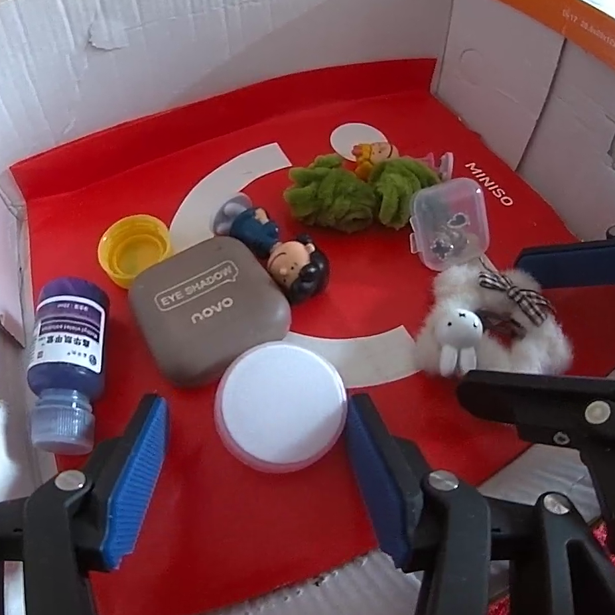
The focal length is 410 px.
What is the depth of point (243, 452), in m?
0.11
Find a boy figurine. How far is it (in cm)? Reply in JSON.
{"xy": [281, 251], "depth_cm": 14.2}
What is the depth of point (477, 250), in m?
0.14
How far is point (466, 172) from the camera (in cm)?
19.0
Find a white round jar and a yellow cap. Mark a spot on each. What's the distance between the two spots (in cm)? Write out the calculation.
White round jar: pixel (278, 414), depth ≈ 11.2 cm
Yellow cap: pixel (134, 249), depth ≈ 16.2 cm
Gap in the image plane ≈ 7.8 cm
Depth gap = 16.2 - 11.2 = 5.0 cm
Total distance = √(gap in the image plane² + depth gap²) = √(7.8² + 5.0²) = 9.3 cm
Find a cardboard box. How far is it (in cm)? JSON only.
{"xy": [188, 26], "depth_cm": 15.5}
